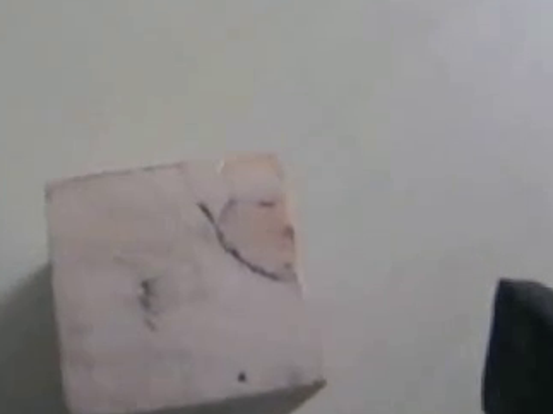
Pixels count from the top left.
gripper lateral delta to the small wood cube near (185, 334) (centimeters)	0.7 to the left
